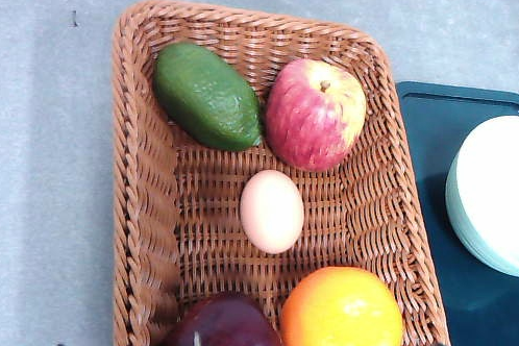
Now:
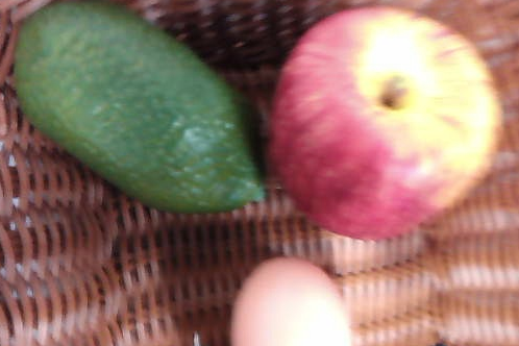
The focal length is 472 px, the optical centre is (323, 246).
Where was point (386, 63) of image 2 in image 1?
[321, 75]
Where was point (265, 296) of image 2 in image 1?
[262, 179]
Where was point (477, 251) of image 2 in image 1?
[368, 184]
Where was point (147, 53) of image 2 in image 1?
[220, 63]
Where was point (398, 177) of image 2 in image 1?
[327, 113]
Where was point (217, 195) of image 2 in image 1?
[241, 131]
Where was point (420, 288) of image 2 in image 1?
[341, 213]
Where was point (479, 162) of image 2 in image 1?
[362, 119]
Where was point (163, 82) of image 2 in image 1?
[225, 75]
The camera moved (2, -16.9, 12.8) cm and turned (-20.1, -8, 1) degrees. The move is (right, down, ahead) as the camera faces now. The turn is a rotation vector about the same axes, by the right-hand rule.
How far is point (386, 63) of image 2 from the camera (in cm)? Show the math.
Same point in image 1: (321, 75)
Lens distortion: small
With the camera's turn undone = (321, 75) rotated by (20.1, 8, -1) degrees = (390, -154)
Shift in y = -154 - 63 = -217 px
Pixels from centre = -154 - 246 = -400 px
Depth = (focal length · move down - pixels from centre · move ahead) / shift = (472 · (-16.9) - (-400) · 12.8) / (-217) = (-7976.8 - (-5120)) / (-217) = -2856.8 / (-217) = 13.2 cm
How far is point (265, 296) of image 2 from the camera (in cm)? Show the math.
Same point in image 1: (262, 179)
Lens distortion: small
With the camera's turn undone = (262, 179) rotated by (20.1, 8, -1) degrees = (323, -5)
Shift in y = -5 - 296 = -301 px
Pixels from centre = -5 - 246 = -251 px
Depth = (focal length · move down - pixels from centre · move ahead) / shift = (472 · (-16.9) - (-251) · 12.8) / (-301) = (-7976.8 - (-3212.8)) / (-301) = -4764 / (-301) = 15.8 cm
